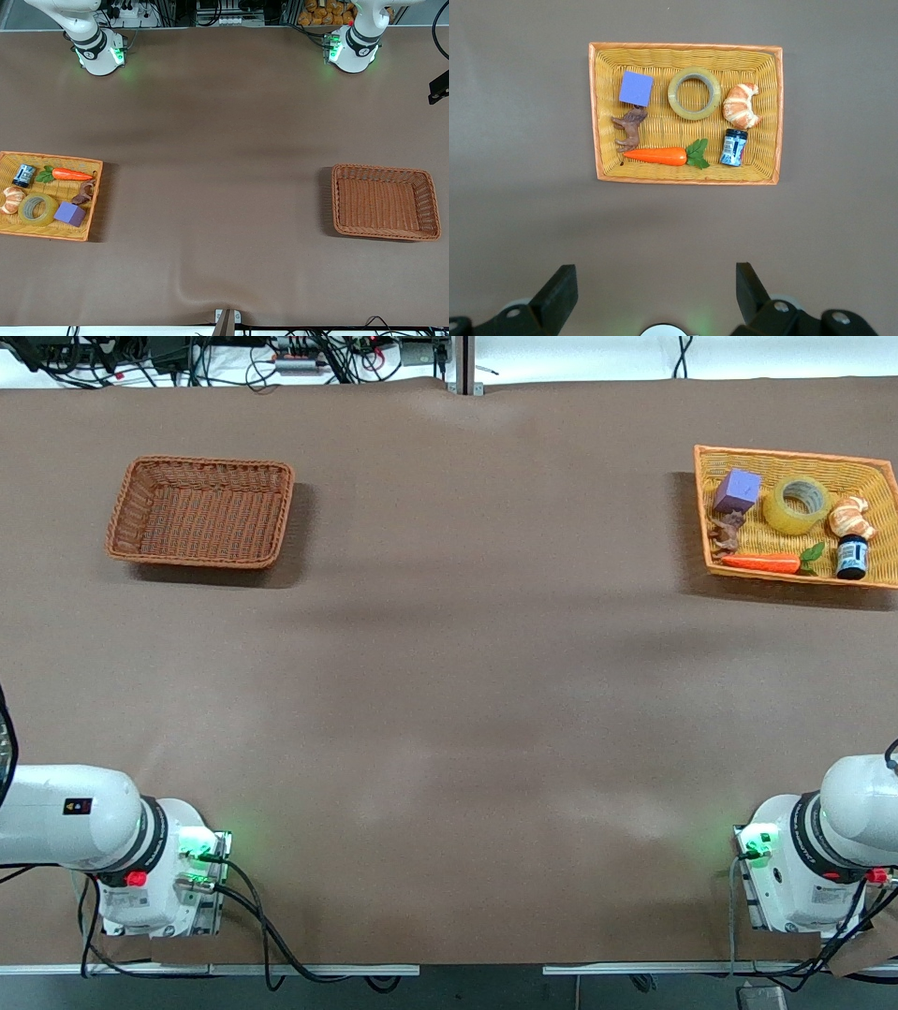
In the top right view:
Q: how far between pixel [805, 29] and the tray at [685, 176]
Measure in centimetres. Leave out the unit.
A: 42.5
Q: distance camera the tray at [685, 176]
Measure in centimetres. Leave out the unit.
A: 59.7
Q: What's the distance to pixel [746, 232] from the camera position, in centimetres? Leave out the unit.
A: 65.5
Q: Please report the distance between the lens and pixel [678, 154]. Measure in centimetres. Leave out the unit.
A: 60.6
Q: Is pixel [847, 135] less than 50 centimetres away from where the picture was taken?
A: No
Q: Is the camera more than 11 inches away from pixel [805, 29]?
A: Yes
